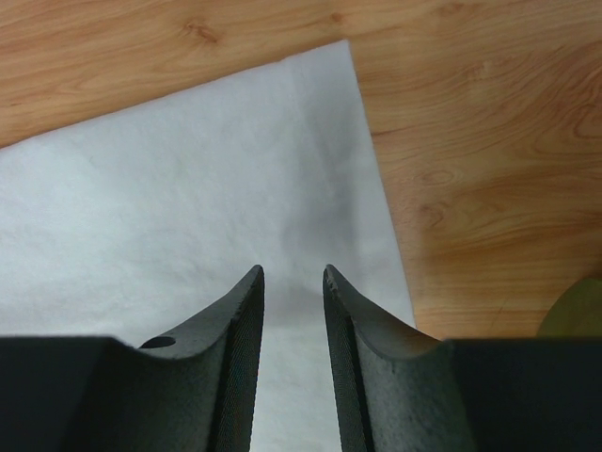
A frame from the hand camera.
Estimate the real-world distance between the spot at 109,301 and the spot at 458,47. 8.1 inches
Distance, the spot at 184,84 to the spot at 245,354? 4.9 inches
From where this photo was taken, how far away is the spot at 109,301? 7.6 inches
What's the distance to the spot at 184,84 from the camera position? 6.3 inches
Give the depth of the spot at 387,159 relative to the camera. 6.3 inches
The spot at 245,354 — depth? 3.5 inches
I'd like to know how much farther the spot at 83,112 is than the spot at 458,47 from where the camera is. 0.9 inches
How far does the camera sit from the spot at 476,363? 1.3 inches
